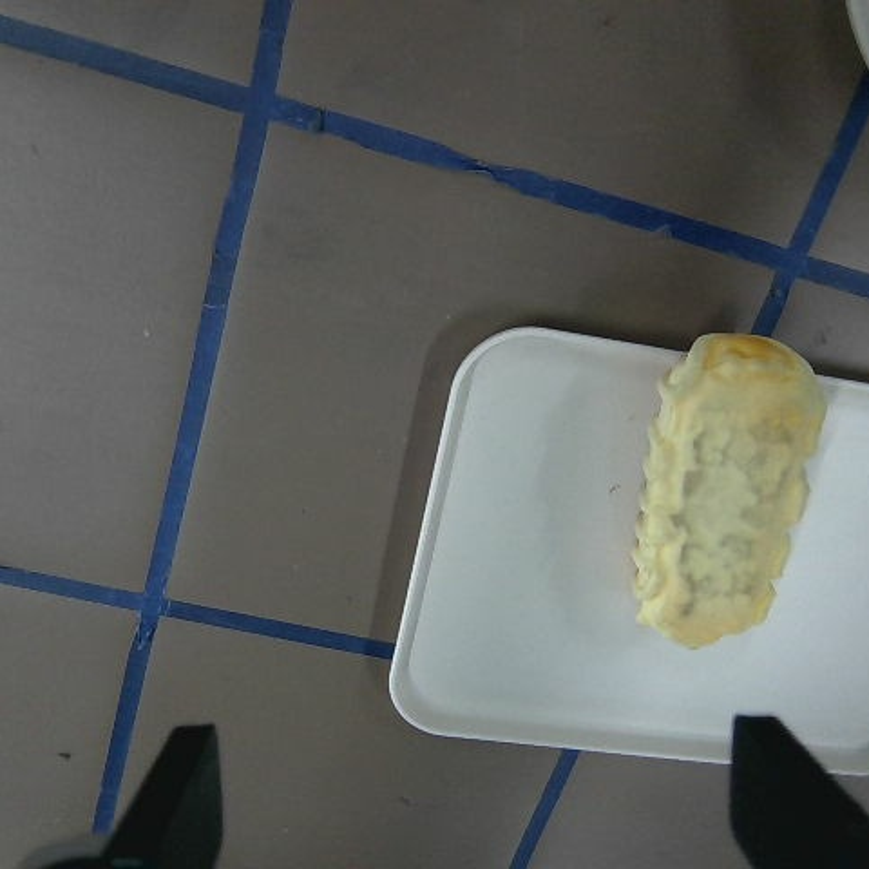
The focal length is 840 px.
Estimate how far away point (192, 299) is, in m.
0.355
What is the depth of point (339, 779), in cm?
45.5
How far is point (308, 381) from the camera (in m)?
0.372
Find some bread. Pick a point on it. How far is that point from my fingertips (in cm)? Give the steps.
Where the fingertips would meet: pixel (469, 737), depth: about 16.0 cm
Bread: pixel (735, 426), depth: about 33.9 cm
Ahead = object depth - fingertip depth = 33.9 - 16.0 = 17.9 cm
Right of the fingertips: about 12.0 cm
Down from the fingertips: about -6.1 cm
Total distance = sqrt(ahead^2 + right^2 + down^2) = sqrt(17.9^2 + 12.0^2 + (-6.1)^2) = 22.4 cm
